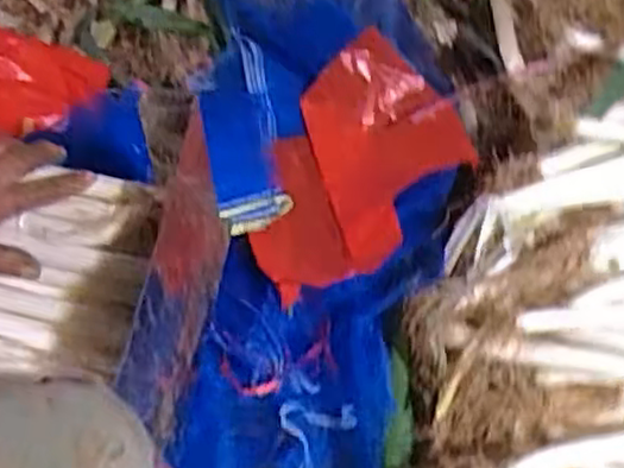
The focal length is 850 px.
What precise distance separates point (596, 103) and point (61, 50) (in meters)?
0.599

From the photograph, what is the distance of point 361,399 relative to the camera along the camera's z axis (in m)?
0.797

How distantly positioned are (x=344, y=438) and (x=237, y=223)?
0.228m

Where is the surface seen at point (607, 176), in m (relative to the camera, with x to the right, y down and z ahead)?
(0.282, -0.055, 0.792)

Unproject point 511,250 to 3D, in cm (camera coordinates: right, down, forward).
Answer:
(18.6, 1.5, 77.6)

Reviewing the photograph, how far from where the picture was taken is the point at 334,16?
917mm

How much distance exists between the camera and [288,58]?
36.21 inches

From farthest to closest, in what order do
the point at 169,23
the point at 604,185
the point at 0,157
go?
the point at 169,23 → the point at 604,185 → the point at 0,157

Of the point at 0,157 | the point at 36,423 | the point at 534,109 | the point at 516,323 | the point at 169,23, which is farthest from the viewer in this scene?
the point at 169,23

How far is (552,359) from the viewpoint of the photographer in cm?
73.1

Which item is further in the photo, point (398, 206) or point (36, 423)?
point (398, 206)

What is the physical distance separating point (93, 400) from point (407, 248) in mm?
491

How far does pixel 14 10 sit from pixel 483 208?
1.973ft

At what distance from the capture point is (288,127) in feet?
3.060

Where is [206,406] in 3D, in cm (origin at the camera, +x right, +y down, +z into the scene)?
(-9.0, 14.8, 72.4)

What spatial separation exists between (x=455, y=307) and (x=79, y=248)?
33.2 cm

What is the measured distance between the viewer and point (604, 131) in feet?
2.612

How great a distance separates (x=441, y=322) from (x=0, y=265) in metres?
0.368

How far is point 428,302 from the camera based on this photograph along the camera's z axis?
2.551ft

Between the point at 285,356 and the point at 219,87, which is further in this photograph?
the point at 219,87

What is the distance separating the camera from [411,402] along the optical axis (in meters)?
0.786

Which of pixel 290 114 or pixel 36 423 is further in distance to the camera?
pixel 290 114

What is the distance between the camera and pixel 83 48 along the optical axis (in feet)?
3.380
